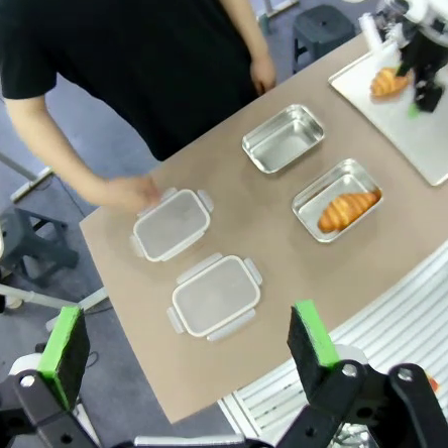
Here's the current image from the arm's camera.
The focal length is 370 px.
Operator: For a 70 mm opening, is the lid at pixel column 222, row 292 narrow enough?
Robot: No.
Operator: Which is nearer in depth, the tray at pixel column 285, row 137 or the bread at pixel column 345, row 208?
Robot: The bread.
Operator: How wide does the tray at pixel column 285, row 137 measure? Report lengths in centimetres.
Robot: Around 11.5 cm.
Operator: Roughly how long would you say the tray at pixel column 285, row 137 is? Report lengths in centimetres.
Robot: Around 19.0 cm.
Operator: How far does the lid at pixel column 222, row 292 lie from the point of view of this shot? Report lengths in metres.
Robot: Around 0.810 m.
